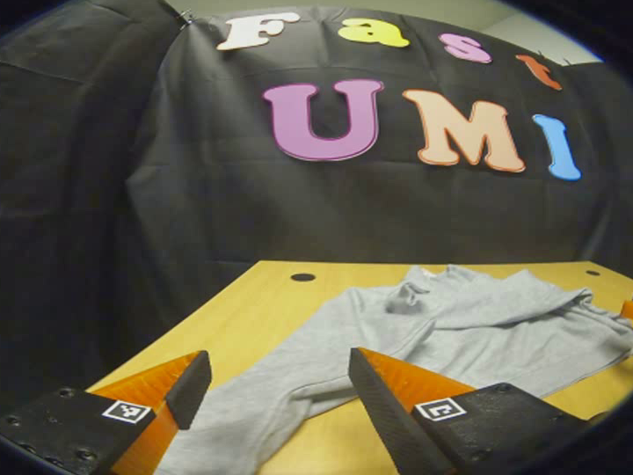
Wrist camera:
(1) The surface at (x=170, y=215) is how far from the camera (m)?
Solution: 0.771 meters
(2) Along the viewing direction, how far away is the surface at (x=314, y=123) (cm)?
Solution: 73.3 centimeters
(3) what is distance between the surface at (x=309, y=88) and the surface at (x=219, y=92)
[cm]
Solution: 28.1 centimeters
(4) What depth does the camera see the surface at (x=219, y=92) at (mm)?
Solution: 729 millimeters
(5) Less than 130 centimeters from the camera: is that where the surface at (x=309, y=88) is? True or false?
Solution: true
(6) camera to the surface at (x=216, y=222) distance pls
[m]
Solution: 0.793 meters
